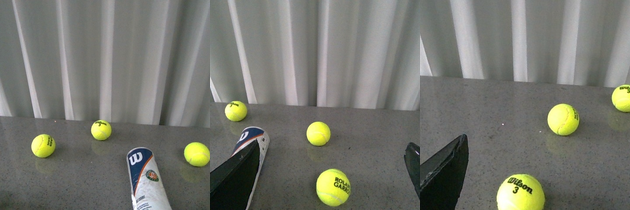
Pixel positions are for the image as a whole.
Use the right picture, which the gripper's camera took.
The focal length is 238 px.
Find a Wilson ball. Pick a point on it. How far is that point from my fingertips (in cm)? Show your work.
Where the fingertips would meet: pixel (562, 145), depth ≈ 10.2 cm
Wilson ball: pixel (520, 199), depth ≈ 31.3 cm
Ahead = object depth − fingertip depth = 31.3 − 10.2 = 21.1 cm
Right of the fingertips ≈ -3.6 cm
Down from the fingertips ≈ 11.7 cm
Distance = √(ahead² + right² + down²) = √(21.1² + (-3.6)² + 11.7²) = 24.4 cm
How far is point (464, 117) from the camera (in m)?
0.549
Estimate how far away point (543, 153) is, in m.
0.460
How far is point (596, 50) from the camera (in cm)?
66.0
